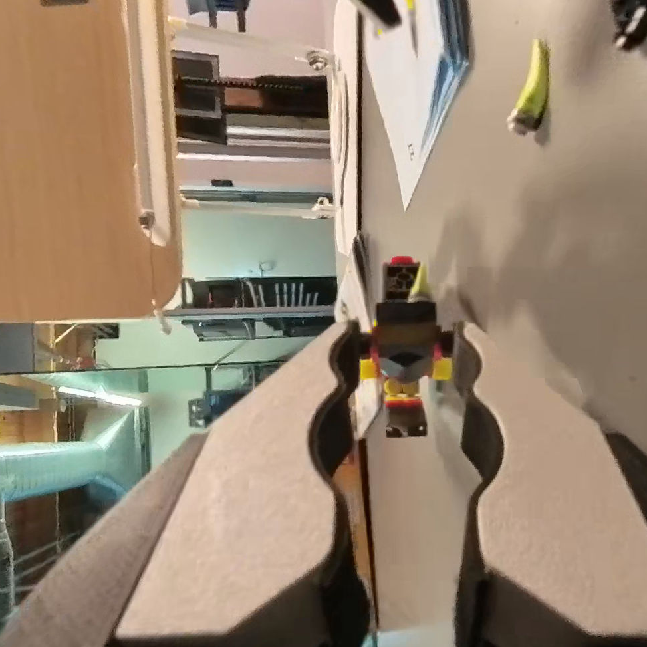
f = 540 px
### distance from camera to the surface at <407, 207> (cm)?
Looks like 28.2 centimetres.

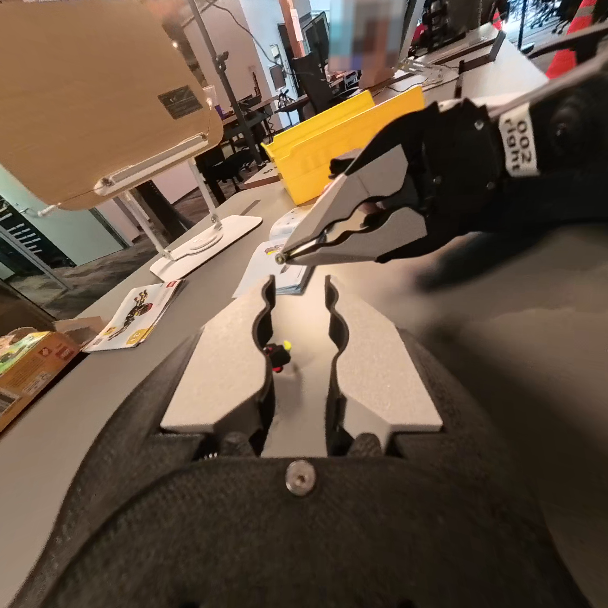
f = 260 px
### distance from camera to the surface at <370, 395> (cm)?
Looks like 7.1 centimetres.

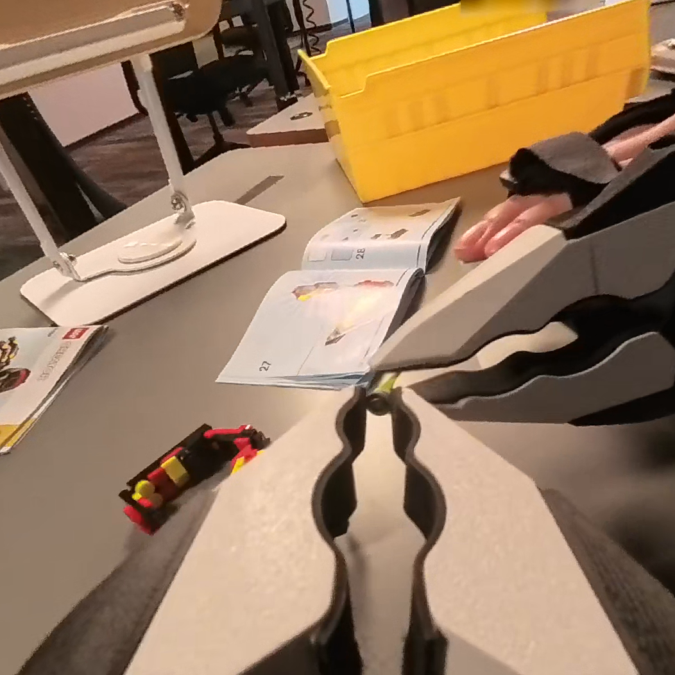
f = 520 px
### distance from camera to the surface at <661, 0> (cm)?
Looks like 102.3 centimetres.

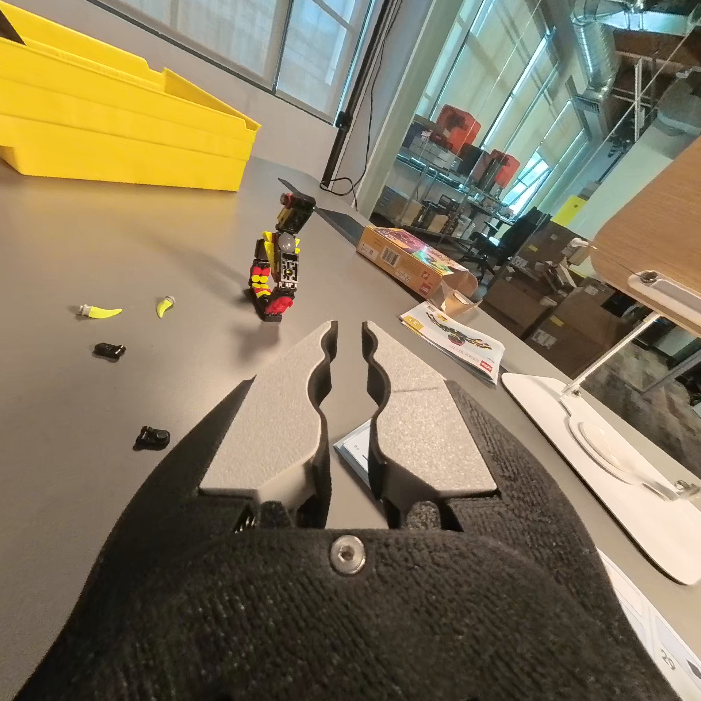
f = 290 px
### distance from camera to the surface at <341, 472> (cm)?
Looks like 18.5 centimetres.

